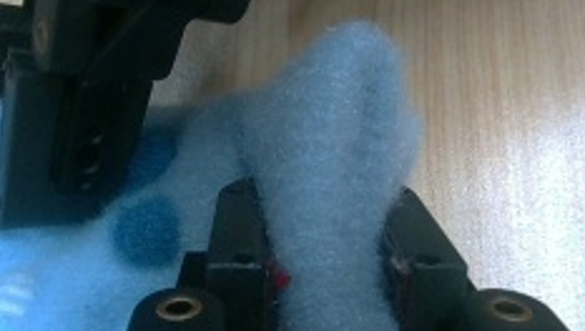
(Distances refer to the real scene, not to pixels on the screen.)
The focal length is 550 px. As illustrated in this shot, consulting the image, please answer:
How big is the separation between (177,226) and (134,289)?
0.042ft

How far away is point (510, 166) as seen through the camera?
0.397ft

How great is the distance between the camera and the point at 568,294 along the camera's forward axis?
0.108 m

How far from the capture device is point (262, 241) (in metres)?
0.078

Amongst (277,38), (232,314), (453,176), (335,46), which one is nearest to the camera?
(232,314)

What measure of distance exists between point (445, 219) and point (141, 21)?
0.255 ft

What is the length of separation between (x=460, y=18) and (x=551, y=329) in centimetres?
9.3

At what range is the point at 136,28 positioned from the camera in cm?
6.9

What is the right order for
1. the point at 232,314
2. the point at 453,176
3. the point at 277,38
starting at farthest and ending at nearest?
the point at 277,38 → the point at 453,176 → the point at 232,314

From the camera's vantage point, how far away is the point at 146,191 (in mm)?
98

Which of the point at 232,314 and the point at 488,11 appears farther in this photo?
the point at 488,11

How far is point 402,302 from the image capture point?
2.94 inches

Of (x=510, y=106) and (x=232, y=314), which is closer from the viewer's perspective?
(x=232, y=314)

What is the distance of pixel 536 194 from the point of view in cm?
11.8

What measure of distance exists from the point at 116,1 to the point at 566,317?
0.098m

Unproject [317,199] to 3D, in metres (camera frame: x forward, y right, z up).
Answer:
(0.083, 0.004, -0.005)

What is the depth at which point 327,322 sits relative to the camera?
7.5 centimetres

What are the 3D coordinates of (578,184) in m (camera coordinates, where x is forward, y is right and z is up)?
(0.118, 0.060, -0.004)

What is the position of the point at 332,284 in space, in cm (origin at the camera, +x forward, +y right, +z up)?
(7.7, 0.6, -1.7)

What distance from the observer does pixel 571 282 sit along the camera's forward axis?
4.30 inches

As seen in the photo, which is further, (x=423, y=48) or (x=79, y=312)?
(x=423, y=48)

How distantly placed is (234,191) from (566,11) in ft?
0.314

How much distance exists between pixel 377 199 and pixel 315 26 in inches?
2.79
